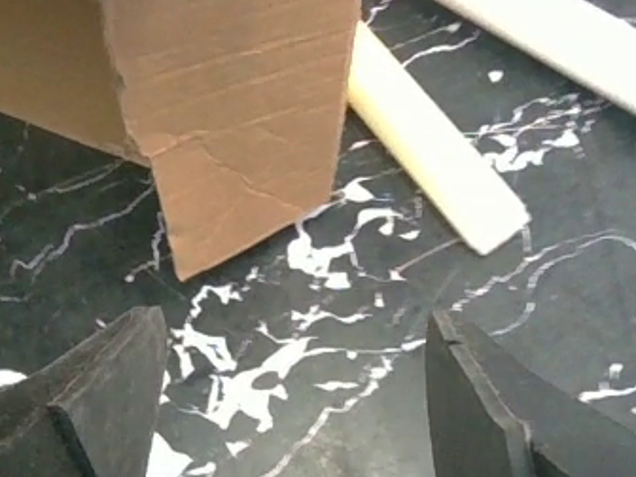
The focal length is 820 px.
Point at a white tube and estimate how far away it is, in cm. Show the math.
Pixel: (462, 184)
Endpoints: (398, 162), (447, 120)
Apparent span = √((447 − 398)² + (162 − 120)²) = 65 px
Physical span ≈ 2.3 cm
Depth = focal length × physical span / apparent span = 820 × 2.3 / 65 = 29.0 cm
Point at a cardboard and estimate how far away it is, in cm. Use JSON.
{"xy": [122, 17], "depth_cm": 16.6}
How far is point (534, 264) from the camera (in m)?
0.286
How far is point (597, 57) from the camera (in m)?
0.296
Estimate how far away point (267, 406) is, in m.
0.263
